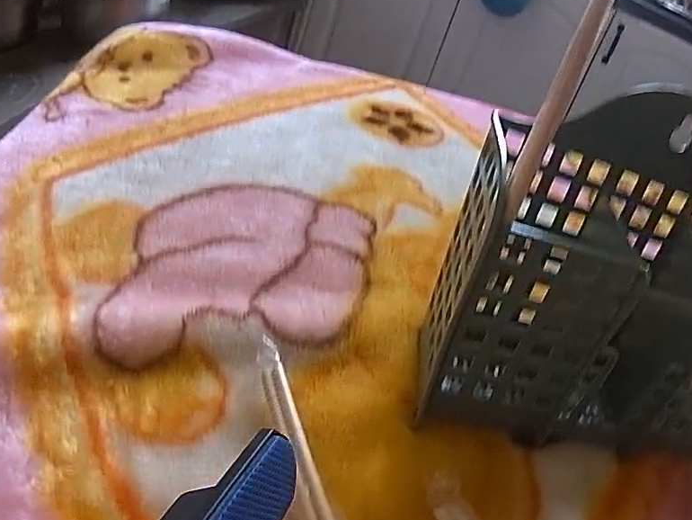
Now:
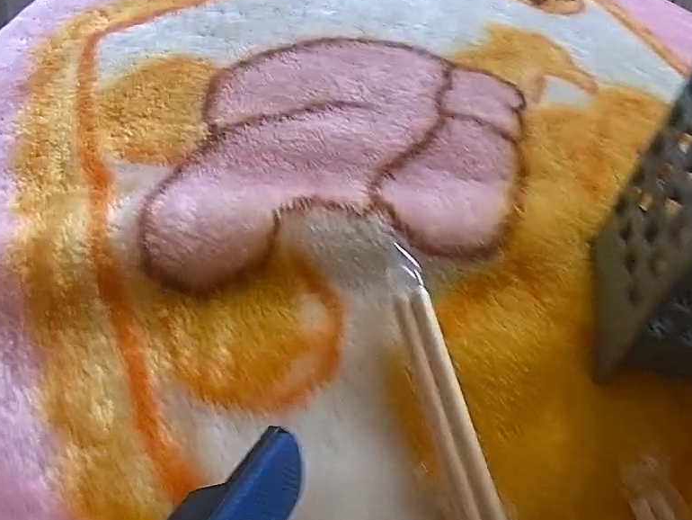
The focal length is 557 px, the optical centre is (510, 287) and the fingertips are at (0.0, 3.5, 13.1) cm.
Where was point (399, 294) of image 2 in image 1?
[265, 371]
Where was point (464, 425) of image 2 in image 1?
[306, 458]
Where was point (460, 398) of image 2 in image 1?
[304, 440]
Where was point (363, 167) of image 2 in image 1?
[246, 285]
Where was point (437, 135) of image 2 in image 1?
[303, 259]
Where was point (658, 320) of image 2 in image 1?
[448, 379]
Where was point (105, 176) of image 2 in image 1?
[66, 290]
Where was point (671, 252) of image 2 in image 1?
[444, 328]
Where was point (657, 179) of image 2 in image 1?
[446, 278]
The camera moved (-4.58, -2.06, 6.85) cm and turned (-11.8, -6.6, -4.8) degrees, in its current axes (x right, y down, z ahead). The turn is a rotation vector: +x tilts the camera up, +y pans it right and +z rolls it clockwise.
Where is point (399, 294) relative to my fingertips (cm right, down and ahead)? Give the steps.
Match in image 1: (265, 371)
Lens distortion: too large to triangulate
Depth by eye ≈ 16.5 cm
Right of the camera = (x - centre x) * depth / focal length = (399 - 510) * 16.5 / 557 = -3.3 cm
Down from the camera = (y - centre y) * depth / focal length = (294 - 287) * 16.5 / 557 = 0.2 cm
Offset = (right, down, depth) - fingertips = (-3.3, 0.2, 16.5) - (0.0, 3.5, 13.1) = (-3.3, -3.3, 3.4) cm
Between the fingers? no
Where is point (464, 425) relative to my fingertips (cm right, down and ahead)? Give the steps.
Match in image 1: (306, 458)
Lens distortion: too large to triangulate
Depth by eye ≈ 14.1 cm
Right of the camera = (x - centre x) * depth / focal length = (464 - 510) * 14.1 / 557 = -1.2 cm
Down from the camera = (y - centre y) * depth / focal length = (425 - 287) * 14.1 / 557 = 3.5 cm
Offset = (right, down, depth) - fingertips = (-1.2, 3.5, 14.1) - (0.0, 3.5, 13.1) = (-1.2, 0.0, 1.0) cm
Between the fingers? maybe
